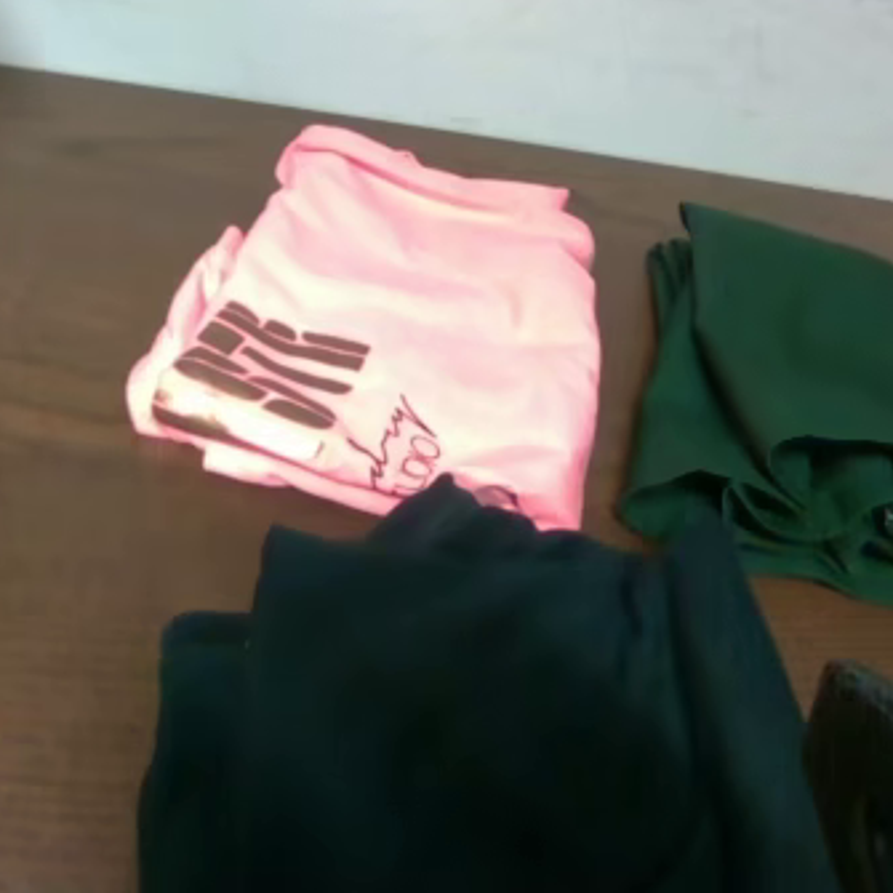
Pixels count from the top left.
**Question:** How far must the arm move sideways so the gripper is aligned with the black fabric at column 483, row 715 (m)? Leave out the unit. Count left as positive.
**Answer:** -0.029

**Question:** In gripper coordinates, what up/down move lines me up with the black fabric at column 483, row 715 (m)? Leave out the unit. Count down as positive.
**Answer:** 0.107

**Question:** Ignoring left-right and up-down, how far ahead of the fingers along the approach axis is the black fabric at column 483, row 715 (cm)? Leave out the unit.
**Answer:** 11.3

